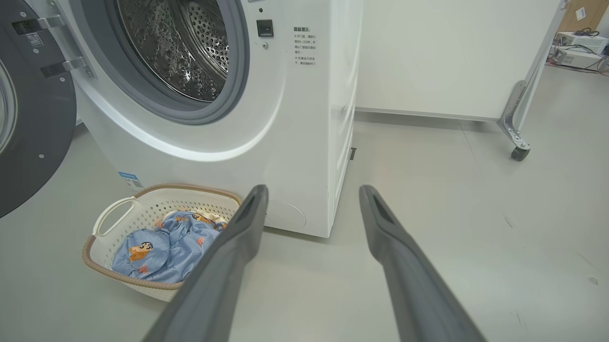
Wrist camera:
- viewer distance to the surface at column 66, row 219: 719 millimetres
- estimated 3D distance, the surface at column 103, row 276 to the surface at column 340, row 289: 576 millimetres
- depth at the surface at column 451, row 124: 1053 millimetres
- est. distance the surface at column 66, row 219 to the surface at column 451, row 124: 1502 millimetres
- depth order the surface at column 362, row 155 vs the surface at column 132, row 211 - farther: the surface at column 362, row 155
- the surface at column 103, row 276 depth from viewpoint: 568 millimetres
- depth to the surface at column 340, row 289: 522 millimetres
- the surface at column 434, row 228 depth estimate: 632 millimetres
